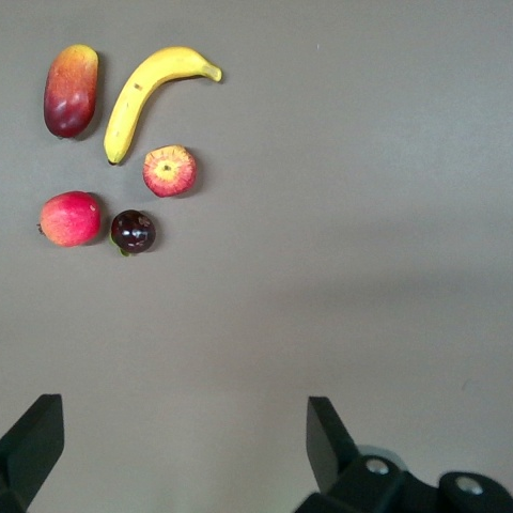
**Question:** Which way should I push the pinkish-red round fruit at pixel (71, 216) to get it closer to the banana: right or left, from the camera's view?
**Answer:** Right

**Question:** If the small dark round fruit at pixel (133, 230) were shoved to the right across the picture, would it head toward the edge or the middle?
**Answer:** The middle

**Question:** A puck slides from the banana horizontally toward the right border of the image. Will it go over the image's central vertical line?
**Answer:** Yes

